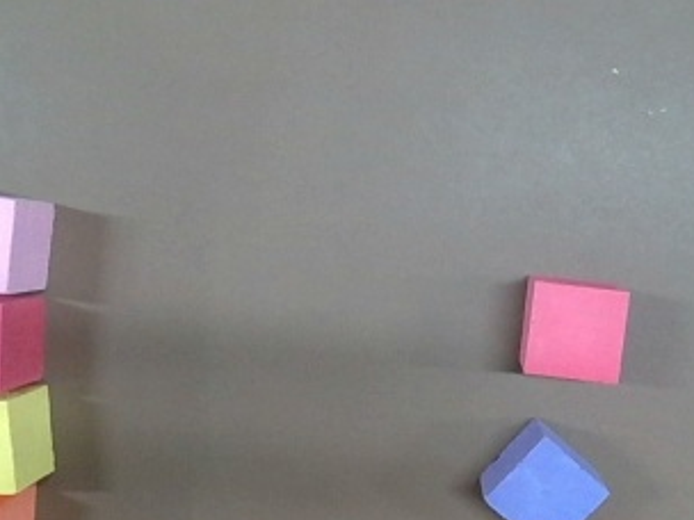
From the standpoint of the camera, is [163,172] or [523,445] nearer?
[523,445]

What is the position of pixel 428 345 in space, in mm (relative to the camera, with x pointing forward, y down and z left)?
(607, 59, -57)

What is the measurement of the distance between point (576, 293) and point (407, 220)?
0.13m

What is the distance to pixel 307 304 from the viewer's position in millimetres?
617

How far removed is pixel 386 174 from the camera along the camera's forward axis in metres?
0.61

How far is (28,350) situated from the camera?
61.6cm

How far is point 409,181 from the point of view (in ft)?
1.98

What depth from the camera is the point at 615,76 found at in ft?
1.91

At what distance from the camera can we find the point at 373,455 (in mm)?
615

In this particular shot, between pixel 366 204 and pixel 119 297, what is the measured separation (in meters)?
0.18

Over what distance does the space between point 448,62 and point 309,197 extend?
12.8 cm

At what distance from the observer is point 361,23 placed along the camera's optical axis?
23.77 inches

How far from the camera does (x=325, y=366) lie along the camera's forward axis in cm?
61.7

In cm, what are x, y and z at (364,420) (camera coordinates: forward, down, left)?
(61.5, 11.3, -1.2)

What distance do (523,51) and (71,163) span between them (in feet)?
1.03

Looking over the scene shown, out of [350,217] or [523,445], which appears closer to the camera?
[523,445]

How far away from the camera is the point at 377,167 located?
607mm

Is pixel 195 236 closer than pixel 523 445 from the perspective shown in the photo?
No

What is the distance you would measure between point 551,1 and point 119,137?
0.30m

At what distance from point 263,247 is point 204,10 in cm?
15.9

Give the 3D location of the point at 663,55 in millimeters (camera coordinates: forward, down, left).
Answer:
(579, -134, -208)
